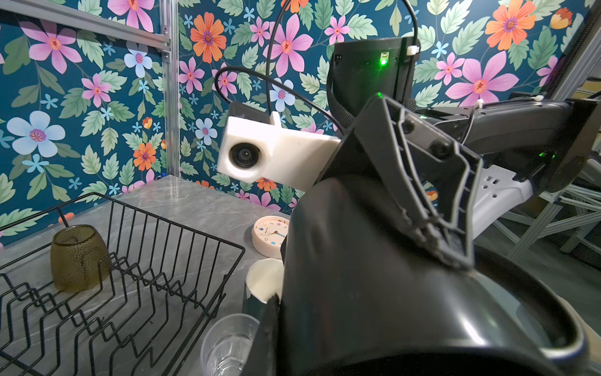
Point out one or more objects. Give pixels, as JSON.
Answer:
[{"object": "clear glass", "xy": [228, 345]}]

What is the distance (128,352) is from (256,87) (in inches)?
25.22

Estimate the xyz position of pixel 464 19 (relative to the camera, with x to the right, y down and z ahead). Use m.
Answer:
(0.406, -0.367, 0.484)

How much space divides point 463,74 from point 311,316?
69.5cm

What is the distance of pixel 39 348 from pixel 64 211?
346 millimetres

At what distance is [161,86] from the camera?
0.688 meters

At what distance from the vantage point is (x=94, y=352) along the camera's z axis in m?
0.294

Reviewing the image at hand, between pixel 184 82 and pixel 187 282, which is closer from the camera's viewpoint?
pixel 187 282

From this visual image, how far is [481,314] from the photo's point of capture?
0.051m

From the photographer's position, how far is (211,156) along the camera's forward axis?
0.779 metres

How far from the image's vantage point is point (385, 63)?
16.9cm

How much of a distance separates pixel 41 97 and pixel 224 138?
56.7 cm

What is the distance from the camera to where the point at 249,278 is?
0.327 metres

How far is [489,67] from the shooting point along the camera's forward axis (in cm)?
50.3

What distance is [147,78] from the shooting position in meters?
0.637

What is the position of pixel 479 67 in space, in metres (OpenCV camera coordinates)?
(0.463, -0.279, 0.507)

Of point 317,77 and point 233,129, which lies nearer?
point 233,129
